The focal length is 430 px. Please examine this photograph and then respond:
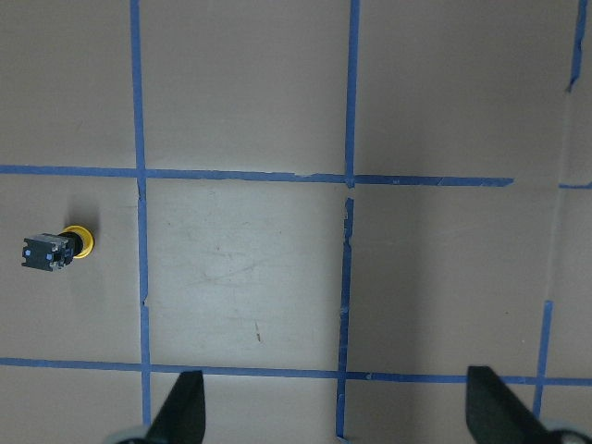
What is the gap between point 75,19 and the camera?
469 millimetres

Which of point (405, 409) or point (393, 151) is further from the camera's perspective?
point (405, 409)

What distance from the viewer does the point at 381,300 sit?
20.15 inches

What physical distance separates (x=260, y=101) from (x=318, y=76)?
0.070 meters

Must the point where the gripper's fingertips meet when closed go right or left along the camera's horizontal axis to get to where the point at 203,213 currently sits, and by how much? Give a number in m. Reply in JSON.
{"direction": "left", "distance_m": 0.124}

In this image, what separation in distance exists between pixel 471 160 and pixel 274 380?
1.155 feet

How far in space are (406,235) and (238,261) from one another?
0.657ft

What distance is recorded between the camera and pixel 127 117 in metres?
0.484

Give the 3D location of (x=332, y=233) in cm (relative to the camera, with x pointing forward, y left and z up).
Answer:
(50.1, -3.8, -1.4)

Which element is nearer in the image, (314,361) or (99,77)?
(99,77)

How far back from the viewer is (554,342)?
517mm

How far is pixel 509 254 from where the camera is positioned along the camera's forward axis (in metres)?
0.501

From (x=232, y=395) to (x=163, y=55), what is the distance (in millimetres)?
411

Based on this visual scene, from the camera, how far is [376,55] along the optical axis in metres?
0.470

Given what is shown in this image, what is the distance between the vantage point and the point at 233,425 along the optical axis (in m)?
0.539

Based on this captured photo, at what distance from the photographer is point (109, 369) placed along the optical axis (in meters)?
0.530

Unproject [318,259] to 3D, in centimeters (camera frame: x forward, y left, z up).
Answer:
(50.6, -2.2, -4.5)

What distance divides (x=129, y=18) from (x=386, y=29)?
282 mm

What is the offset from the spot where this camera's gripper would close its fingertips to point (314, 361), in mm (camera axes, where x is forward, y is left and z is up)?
(364, -5, -113)

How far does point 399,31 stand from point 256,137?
0.193m

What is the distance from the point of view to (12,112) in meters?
0.485

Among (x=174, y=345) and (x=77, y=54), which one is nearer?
(x=77, y=54)

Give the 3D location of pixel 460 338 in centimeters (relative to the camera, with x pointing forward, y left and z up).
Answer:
(51.7, -19.4, -14.1)

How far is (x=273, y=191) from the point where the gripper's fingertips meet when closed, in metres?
0.349

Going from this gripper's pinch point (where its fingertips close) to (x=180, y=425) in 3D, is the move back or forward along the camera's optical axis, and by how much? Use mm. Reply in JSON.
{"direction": "back", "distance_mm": 43}
